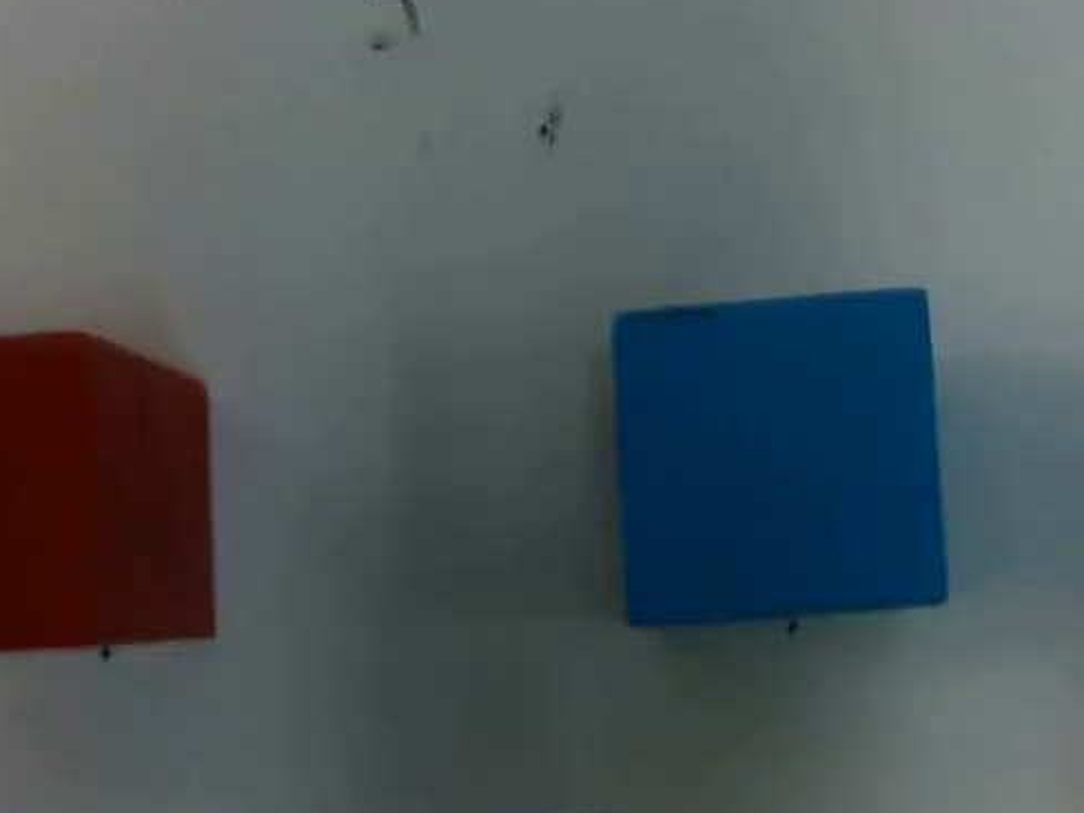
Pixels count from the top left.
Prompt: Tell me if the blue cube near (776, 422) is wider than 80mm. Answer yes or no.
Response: No

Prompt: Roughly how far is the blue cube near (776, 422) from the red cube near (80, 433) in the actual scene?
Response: About 111mm

